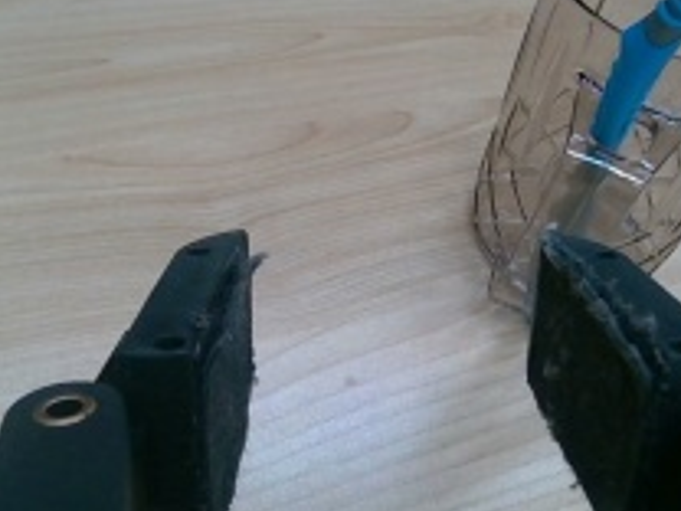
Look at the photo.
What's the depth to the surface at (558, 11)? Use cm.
Depth: 19 cm.
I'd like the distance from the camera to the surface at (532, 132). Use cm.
The depth is 21 cm.
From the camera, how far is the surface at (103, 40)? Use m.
About 0.31 m.
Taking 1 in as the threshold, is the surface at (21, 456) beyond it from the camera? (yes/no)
yes
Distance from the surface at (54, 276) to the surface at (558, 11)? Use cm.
Roughly 17 cm.
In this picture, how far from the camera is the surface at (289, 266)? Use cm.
Approximately 24 cm.
